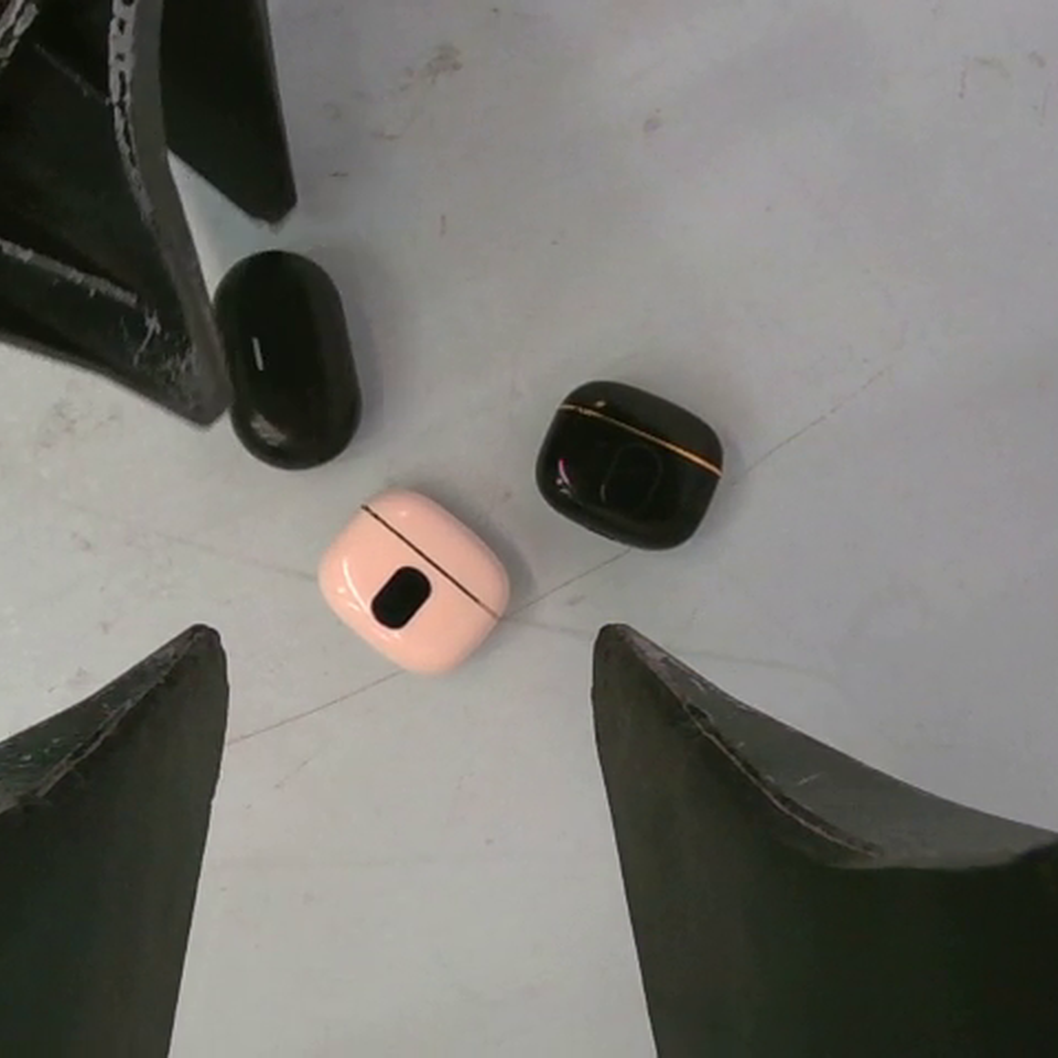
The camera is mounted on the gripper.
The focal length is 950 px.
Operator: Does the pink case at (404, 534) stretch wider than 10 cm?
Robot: No
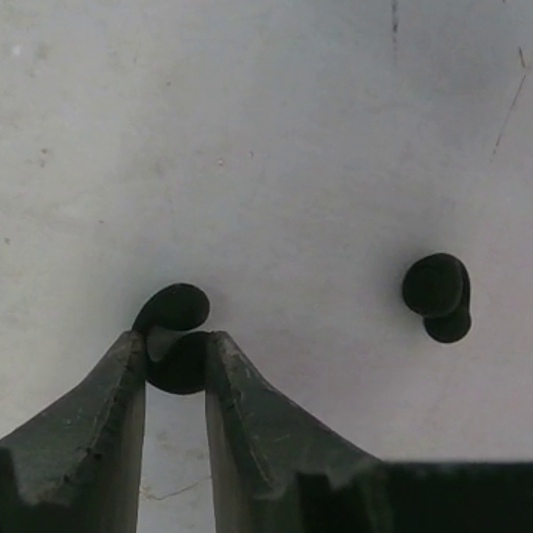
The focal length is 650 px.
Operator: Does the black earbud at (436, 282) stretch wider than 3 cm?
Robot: No
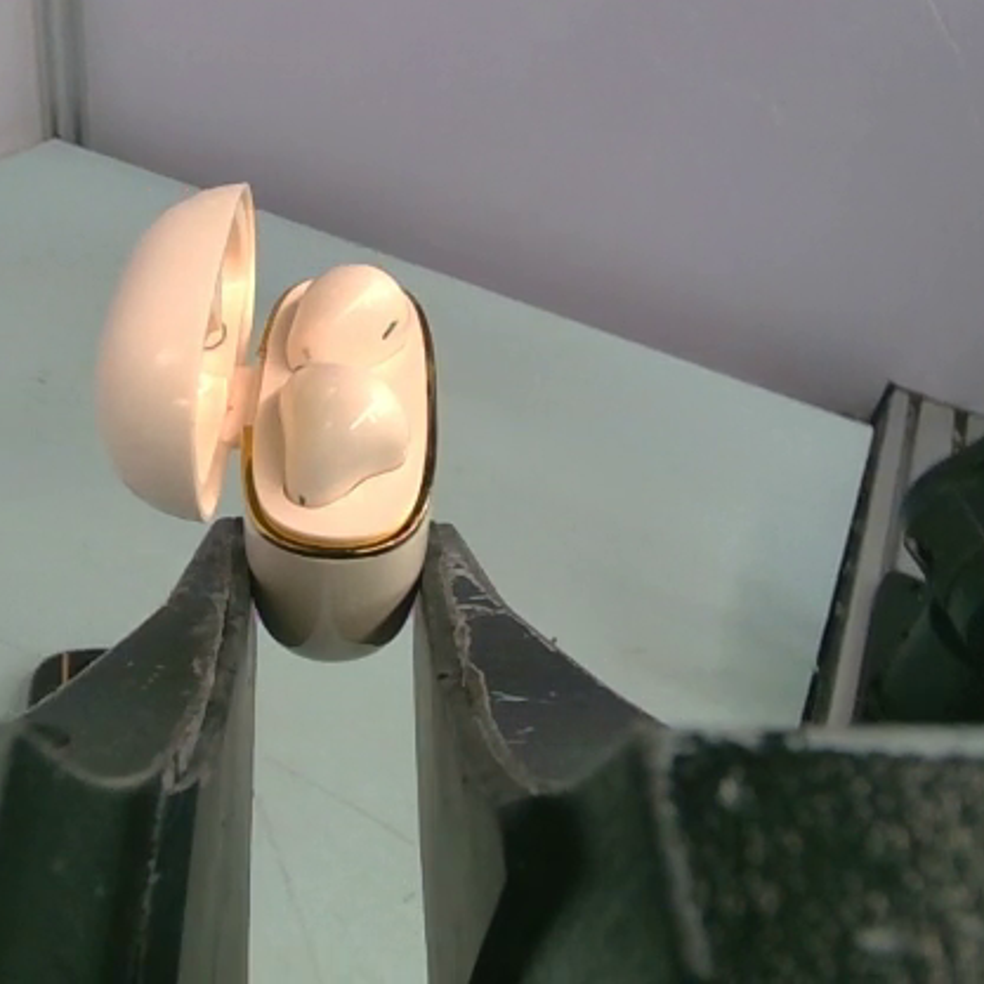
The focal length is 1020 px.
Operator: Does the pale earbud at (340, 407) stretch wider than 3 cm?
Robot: No
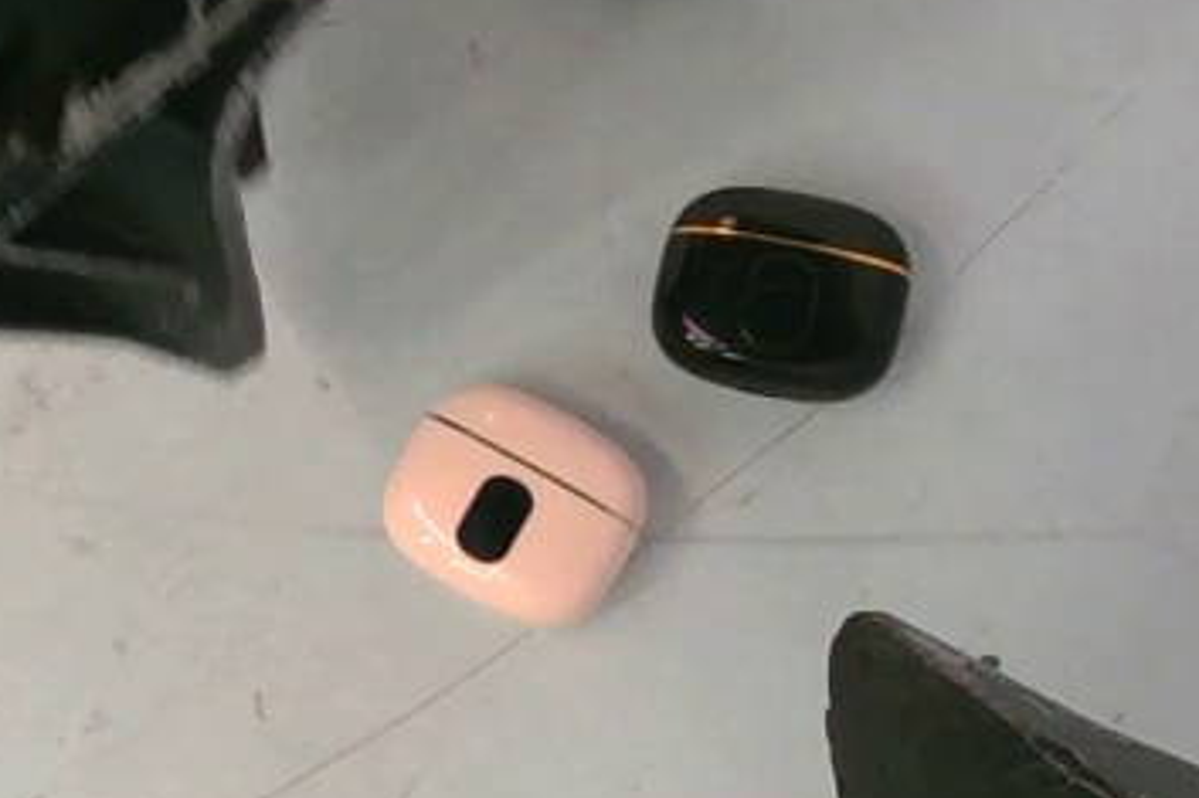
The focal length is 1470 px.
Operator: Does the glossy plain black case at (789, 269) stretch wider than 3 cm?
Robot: Yes
